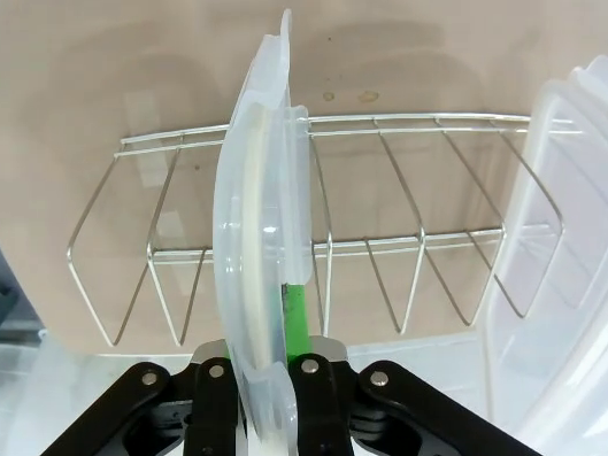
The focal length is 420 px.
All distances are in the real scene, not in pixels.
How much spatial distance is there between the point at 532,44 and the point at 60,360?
5.844 ft

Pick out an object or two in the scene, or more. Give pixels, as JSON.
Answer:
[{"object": "wire rack", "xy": [402, 252]}, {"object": "clear plastic lid", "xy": [256, 230]}]

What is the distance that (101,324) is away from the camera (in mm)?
326

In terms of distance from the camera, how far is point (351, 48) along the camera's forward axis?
8.33 inches

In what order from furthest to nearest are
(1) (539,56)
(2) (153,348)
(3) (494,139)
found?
(2) (153,348) > (3) (494,139) > (1) (539,56)

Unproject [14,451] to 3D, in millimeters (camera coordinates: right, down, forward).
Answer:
(-1097, 862, 1150)

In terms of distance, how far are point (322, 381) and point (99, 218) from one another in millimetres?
226

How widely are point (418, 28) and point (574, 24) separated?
10.7cm

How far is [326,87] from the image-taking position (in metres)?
0.22

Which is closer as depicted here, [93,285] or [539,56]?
[539,56]

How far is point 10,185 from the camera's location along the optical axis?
0.803 ft

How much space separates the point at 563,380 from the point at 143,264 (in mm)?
274

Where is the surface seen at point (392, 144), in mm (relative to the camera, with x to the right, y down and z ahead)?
(54, -51, 246)

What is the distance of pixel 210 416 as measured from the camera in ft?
0.29

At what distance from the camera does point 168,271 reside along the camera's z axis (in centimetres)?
29.6

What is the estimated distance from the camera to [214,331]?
335mm

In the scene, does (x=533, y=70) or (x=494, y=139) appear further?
(x=494, y=139)

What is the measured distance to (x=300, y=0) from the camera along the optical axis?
19.5 cm
